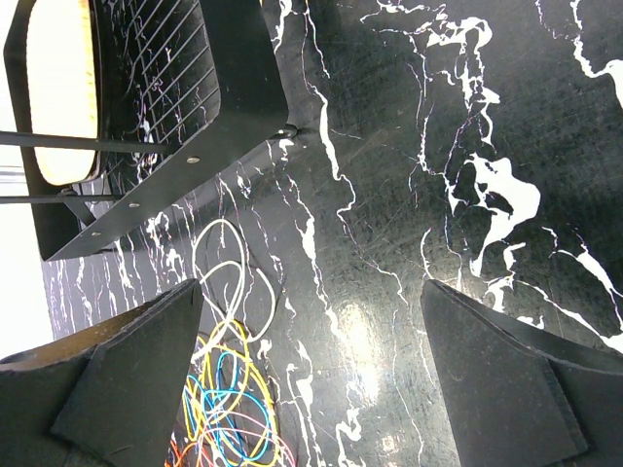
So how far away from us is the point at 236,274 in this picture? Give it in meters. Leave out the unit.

0.316

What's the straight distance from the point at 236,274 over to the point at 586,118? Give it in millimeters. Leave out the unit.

253

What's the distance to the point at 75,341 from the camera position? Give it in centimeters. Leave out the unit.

8.6

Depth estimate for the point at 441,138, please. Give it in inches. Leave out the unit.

7.5

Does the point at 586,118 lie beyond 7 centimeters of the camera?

Yep

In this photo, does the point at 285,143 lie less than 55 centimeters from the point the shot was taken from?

Yep

